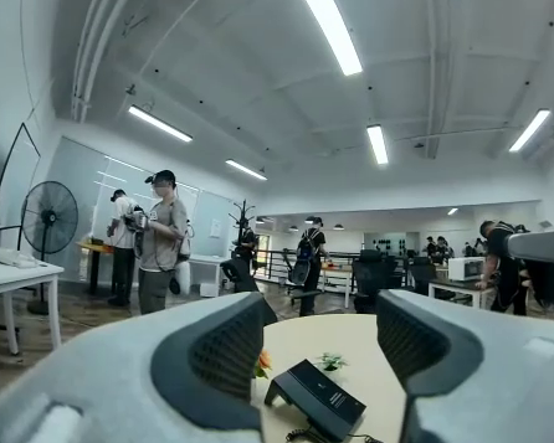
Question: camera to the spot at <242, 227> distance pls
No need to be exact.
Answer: It's about 261 cm away.

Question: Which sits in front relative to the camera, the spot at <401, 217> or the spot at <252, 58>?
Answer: The spot at <252, 58> is nearer the lens.

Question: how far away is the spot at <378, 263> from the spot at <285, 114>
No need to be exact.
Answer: It comes to 329 cm.

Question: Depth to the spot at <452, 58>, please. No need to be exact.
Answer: About 114 cm.

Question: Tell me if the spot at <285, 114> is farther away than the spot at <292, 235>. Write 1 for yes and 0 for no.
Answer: 0

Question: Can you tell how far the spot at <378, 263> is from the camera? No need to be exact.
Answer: The depth is 225 cm.

